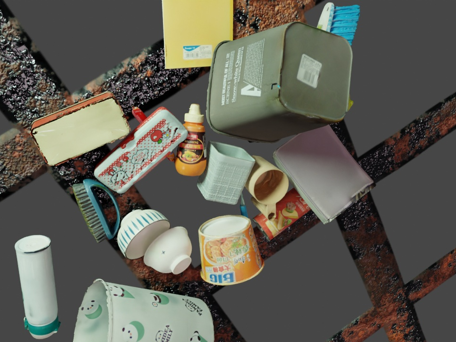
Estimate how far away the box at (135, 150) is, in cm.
87.8
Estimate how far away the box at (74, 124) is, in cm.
82.3
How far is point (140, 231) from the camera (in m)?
0.898
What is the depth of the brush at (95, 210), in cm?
90.1
